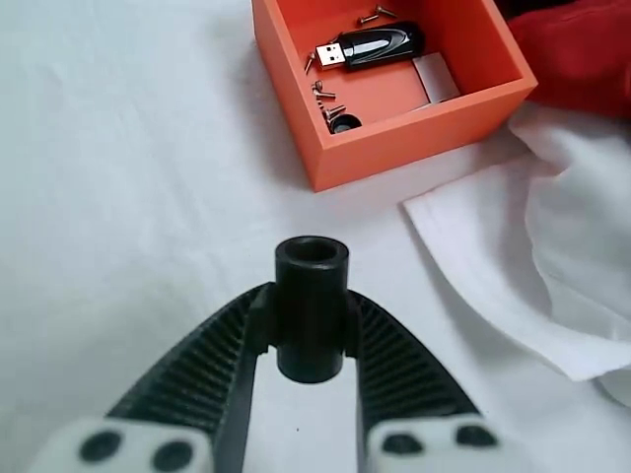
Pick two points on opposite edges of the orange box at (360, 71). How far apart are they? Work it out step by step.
True span: about 11.4 cm
Edges: (278, 98), (506, 25)
Span in pixels = sqrt((506 - 278)^2 + (98 - 25)^2) = 239 px
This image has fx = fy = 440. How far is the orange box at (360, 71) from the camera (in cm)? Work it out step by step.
Depth = focal length * true span / span in pixels = 440 * 11.4 / 239 = 21.0 cm
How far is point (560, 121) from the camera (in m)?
0.212
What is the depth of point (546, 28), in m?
0.210
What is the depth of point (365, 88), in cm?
24.7
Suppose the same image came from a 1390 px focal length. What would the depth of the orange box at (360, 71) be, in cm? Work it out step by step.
Depth = focal length * true span / span in pixels = 1390 * 11.4 / 239 = 66.3 cm
